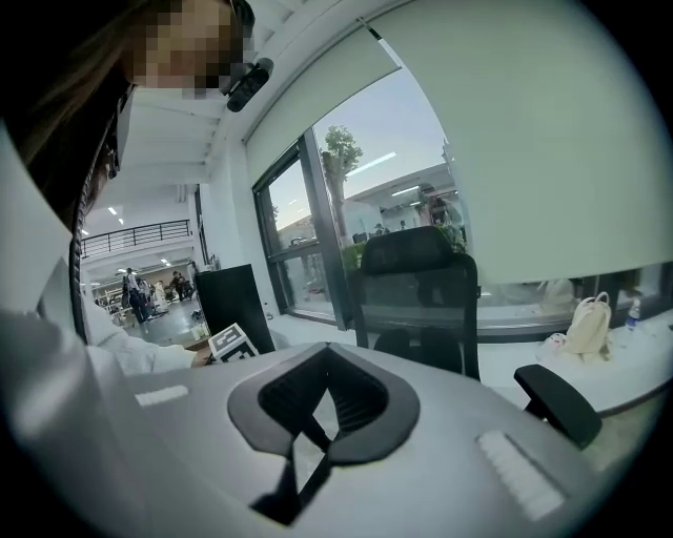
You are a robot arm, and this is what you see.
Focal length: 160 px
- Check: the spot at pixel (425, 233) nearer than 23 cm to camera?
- No.
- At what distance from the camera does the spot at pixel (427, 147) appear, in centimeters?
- 58.1 cm from the camera.
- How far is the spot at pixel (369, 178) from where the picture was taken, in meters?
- Its depth is about 0.841 m.
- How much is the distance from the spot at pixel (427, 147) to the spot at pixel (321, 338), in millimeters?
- Looks like 1338 mm.
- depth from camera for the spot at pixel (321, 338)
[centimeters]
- It's about 111.9 cm away.
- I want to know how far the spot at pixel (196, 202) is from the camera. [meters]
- Estimated at 4.950 m.
